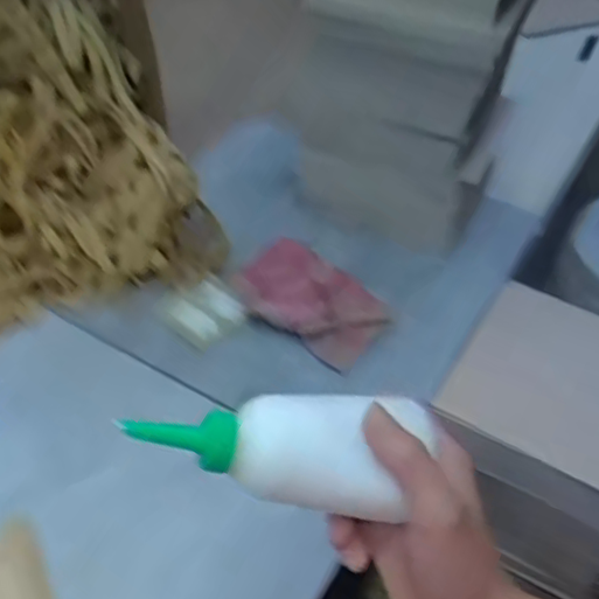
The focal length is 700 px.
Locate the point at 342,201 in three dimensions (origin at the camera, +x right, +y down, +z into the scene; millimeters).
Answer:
(47, -106, 753)

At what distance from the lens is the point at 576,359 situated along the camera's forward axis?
64.8 cm

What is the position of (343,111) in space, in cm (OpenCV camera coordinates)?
(4.2, -17.8, 65.9)

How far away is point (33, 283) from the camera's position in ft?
2.192

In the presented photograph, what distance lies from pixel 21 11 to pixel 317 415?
1.799 feet

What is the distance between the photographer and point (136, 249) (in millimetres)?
671

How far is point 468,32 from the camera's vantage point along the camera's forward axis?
0.524 metres

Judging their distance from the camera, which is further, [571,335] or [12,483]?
[571,335]

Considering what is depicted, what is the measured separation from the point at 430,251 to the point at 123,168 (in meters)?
0.330

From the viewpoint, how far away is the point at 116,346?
646mm

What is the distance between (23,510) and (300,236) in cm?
41.3

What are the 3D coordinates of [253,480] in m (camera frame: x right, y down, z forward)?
(-0.023, 0.090, 0.344)

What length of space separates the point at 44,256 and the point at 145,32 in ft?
0.781

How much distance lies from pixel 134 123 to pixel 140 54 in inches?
2.72

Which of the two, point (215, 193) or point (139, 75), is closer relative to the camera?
point (139, 75)

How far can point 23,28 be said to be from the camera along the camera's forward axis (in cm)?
68.3

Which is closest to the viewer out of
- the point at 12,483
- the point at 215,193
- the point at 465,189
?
the point at 12,483

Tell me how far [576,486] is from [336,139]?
387 millimetres

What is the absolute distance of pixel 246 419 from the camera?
0.346 metres

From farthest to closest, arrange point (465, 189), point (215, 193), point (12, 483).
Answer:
1. point (215, 193)
2. point (465, 189)
3. point (12, 483)

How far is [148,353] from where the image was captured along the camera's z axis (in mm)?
640

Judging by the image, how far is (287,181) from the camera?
2.583ft

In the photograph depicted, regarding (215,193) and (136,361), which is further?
(215,193)
